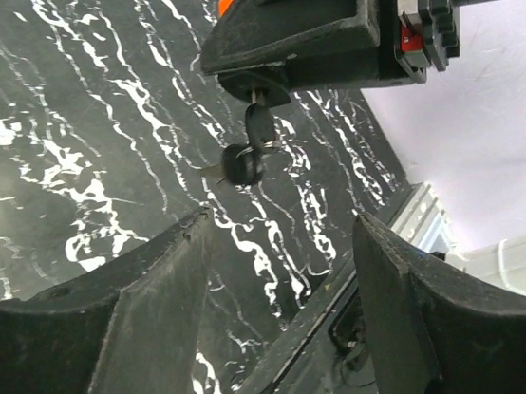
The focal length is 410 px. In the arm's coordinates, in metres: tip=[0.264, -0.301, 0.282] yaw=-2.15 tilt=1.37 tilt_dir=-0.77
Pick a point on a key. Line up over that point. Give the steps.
Key: at (260, 122)
Going straight down, the gripper lands at: (61, 290)
Offset right in the image ≈ 0.017 m
Offset up in the image ≈ 0.062 m
Image right, in the arm's axes = (cos(yaw), sin(yaw)) = (cos(-2.15), sin(-2.15)) = (-0.547, -0.837)
Image up, in the arm's axes = (-sin(yaw), cos(yaw)) = (0.837, -0.547)
Move = offset right · image right + offset up · image up = 0.017 · (-0.547, -0.837) + 0.062 · (0.837, -0.547) = (0.043, -0.048) m
New position = tip + move = (0.264, -0.301) + (0.043, -0.048) = (0.307, -0.349) m
Distance to move = √(0.043² + (-0.048)²) = 0.064 m
Lined up before moving (within 0.02 m)? 0.064 ≥ 0.02, so no
